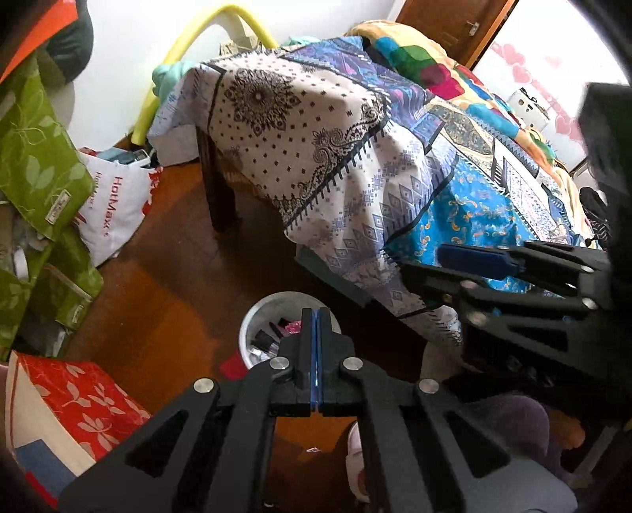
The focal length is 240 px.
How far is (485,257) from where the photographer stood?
12.1 centimetres

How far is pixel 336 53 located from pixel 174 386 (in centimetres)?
77.3

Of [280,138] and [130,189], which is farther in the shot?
[130,189]

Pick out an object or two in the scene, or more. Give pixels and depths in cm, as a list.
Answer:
- white bag (115, 205): 46.6 cm
- bed (395, 166): 25.1 cm

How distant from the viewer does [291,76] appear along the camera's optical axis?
9.43 inches

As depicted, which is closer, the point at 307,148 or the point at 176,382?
the point at 307,148

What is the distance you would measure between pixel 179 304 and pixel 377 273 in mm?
503

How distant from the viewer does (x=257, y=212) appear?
2.338 feet

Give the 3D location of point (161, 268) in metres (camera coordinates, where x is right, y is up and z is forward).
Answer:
(-0.426, -0.038, 0.568)

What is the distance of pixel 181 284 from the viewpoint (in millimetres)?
569

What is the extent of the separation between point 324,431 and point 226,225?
61.9cm

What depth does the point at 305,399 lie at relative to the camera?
0.224 ft

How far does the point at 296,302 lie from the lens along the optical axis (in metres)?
0.463

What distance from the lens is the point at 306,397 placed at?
0.226 feet

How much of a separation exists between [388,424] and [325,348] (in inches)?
1.77

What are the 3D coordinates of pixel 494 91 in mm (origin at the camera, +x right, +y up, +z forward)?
(1531, 1407, 1291)

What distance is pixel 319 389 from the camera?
0.074 metres

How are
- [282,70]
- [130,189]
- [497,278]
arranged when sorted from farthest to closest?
[130,189] > [282,70] > [497,278]
